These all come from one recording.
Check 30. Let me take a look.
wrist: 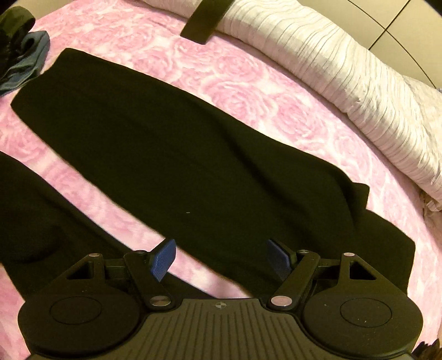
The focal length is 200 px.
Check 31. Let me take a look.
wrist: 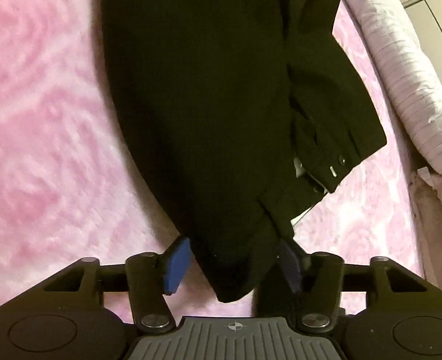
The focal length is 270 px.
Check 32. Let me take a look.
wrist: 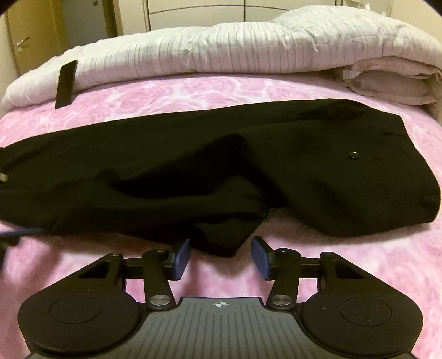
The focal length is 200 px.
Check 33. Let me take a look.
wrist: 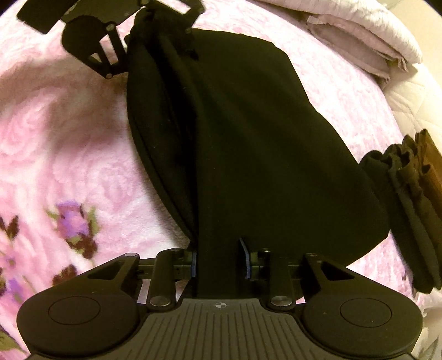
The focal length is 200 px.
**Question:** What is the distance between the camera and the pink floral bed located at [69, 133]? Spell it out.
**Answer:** fifteen centimetres

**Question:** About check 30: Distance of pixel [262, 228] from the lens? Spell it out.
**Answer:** twenty-eight centimetres

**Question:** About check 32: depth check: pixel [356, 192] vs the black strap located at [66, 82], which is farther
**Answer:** the black strap located at [66, 82]

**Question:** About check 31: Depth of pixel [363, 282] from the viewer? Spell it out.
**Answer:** eight centimetres

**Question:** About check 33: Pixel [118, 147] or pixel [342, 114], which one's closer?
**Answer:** pixel [118, 147]

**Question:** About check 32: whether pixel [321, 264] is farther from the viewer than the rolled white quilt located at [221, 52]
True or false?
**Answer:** false

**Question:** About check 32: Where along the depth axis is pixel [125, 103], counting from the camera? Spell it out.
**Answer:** forty centimetres

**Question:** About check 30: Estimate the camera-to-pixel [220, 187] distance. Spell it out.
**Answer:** twenty-eight centimetres

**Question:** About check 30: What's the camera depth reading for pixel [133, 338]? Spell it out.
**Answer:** four centimetres

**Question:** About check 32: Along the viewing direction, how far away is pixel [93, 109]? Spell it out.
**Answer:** forty-one centimetres

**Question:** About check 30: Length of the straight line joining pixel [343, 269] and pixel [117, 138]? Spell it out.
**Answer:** thirty centimetres

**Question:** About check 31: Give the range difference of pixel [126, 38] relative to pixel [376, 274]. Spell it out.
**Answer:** ten centimetres

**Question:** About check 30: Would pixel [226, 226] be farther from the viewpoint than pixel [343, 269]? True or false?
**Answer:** true

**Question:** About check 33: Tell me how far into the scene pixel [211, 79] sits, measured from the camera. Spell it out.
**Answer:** nineteen centimetres

